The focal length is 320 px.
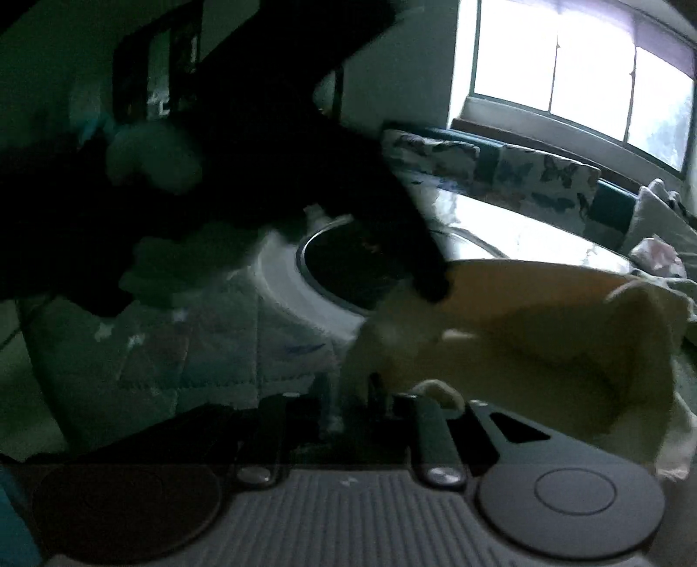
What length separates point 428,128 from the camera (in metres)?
1.83

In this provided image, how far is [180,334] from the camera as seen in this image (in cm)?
23.8

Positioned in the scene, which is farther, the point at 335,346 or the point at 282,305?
the point at 282,305

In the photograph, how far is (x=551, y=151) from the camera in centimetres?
178.7

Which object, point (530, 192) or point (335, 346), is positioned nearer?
point (335, 346)

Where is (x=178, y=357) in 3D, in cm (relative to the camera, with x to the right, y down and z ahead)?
(-12.8, 4.1, 21.8)

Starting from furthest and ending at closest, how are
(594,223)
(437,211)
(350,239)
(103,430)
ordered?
(594,223) > (437,211) > (350,239) > (103,430)

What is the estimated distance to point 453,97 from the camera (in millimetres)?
1772

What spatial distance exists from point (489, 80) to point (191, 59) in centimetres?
299.1

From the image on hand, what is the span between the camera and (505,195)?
5.293 ft

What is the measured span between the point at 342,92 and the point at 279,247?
2.18 m

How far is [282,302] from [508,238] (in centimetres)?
37.5

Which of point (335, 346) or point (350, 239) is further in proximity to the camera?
point (350, 239)

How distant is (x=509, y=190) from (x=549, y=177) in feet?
0.85

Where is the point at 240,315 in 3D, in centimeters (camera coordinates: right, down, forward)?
(-9.2, 1.1, 26.5)

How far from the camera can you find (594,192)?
1.35m

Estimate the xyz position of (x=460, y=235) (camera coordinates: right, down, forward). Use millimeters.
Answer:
(163, -99, 447)

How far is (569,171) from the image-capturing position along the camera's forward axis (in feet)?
4.56

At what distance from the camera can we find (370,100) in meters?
1.94

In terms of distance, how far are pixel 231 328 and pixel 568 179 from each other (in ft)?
6.19

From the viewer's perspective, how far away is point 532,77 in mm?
1851

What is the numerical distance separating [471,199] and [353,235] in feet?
1.09

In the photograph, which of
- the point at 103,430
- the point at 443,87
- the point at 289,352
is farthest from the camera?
the point at 443,87
